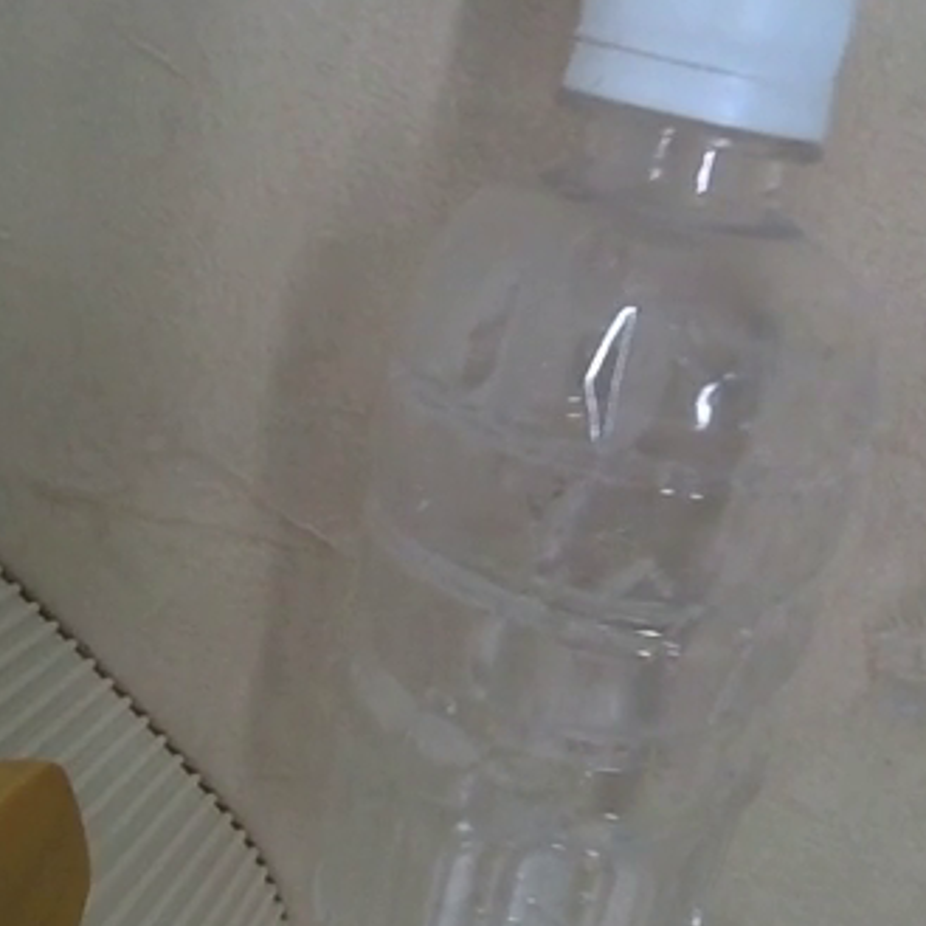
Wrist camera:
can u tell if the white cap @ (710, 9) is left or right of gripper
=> right
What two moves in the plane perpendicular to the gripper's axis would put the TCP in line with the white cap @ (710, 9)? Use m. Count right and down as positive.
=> (0.015, -0.058)
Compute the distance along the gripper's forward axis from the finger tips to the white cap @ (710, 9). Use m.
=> 0.051
